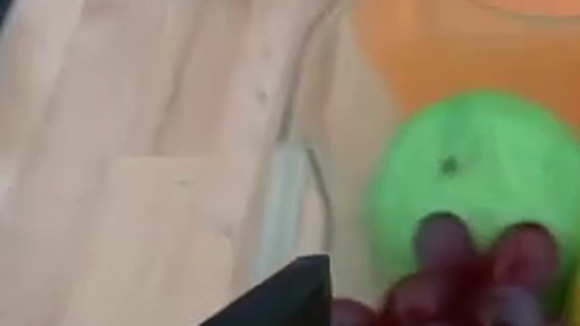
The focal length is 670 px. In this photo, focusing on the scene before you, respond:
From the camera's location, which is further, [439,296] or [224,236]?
[224,236]

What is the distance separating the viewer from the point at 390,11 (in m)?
0.227

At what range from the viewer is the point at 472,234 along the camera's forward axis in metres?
0.172

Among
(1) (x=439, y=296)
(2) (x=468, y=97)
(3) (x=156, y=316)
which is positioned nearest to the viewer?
(1) (x=439, y=296)

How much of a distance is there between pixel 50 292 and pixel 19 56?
134mm

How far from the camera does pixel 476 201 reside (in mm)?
178

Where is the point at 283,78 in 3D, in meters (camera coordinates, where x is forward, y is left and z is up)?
(0.311, 0.001, 0.039)

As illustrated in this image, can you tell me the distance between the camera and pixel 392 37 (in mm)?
228

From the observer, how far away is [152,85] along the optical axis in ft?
1.087

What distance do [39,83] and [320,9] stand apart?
0.143 m

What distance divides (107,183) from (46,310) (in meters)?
0.058

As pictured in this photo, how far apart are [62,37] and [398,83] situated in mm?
196

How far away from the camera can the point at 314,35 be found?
1.039 feet

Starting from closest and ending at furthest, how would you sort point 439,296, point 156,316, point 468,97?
point 439,296, point 468,97, point 156,316

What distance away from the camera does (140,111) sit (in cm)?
32.6

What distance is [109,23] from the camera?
1.175 feet

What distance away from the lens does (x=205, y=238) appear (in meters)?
0.284

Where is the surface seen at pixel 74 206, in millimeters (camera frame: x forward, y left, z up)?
(311, 92, -19)

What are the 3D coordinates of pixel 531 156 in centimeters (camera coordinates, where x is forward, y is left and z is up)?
(17.9, -6.8, 0.2)

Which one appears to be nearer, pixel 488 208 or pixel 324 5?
pixel 488 208

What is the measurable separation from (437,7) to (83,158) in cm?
18.2

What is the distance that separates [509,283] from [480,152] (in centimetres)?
4.6

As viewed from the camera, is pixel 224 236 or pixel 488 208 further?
pixel 224 236
